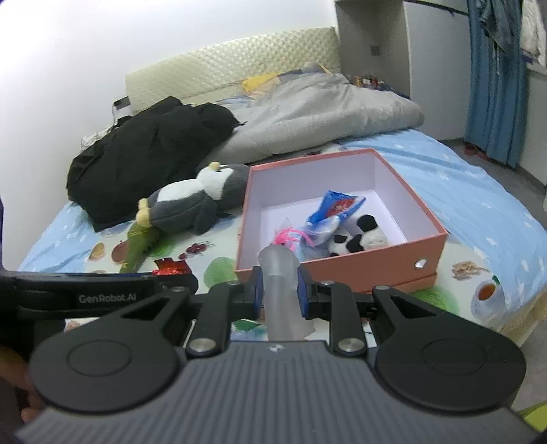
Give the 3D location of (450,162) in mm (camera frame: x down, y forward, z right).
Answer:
(-153, 661, 545)

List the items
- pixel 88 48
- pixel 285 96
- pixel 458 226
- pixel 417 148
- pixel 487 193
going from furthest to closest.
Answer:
1. pixel 88 48
2. pixel 285 96
3. pixel 417 148
4. pixel 487 193
5. pixel 458 226

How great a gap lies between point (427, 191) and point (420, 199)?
26.8 centimetres

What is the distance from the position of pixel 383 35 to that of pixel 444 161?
172.2cm

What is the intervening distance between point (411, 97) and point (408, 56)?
334 mm

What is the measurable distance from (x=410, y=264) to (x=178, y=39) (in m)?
2.253

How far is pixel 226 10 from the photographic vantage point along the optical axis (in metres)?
1.569

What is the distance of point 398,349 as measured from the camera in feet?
0.167

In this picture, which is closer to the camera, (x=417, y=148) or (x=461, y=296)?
(x=461, y=296)

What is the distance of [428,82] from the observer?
1585mm

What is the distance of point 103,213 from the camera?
27.77 inches

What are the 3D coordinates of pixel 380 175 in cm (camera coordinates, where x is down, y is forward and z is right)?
(-8.4, 56.8, 24.4)

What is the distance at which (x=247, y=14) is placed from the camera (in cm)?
161.6

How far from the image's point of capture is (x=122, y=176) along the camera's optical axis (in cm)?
70.9

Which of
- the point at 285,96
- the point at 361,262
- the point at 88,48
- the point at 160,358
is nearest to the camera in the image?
the point at 160,358

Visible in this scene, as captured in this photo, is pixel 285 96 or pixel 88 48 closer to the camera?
pixel 285 96

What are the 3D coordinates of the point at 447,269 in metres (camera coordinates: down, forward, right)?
(0.108, 0.386, 0.312)

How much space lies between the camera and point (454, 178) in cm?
61.4

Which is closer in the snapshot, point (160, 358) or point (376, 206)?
point (160, 358)

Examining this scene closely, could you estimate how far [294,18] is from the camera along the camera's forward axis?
1.673 metres

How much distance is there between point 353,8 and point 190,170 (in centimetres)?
200.4

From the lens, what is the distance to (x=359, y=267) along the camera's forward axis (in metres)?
0.330

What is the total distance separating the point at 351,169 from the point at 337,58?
1.692 metres
